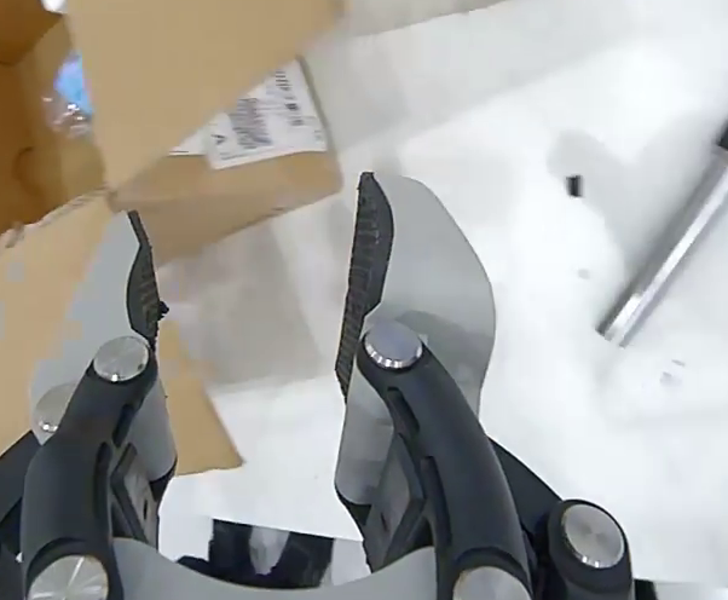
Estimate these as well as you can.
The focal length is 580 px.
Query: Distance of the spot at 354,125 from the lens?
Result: 32.4 cm.
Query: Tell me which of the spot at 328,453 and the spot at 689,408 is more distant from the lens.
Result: The spot at 328,453.
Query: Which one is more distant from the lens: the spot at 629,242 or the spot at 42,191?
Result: The spot at 42,191.
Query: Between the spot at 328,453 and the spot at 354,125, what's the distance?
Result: 20.4 cm.
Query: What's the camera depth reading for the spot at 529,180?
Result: 28.2 cm.
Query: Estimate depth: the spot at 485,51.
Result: 27.9 cm.
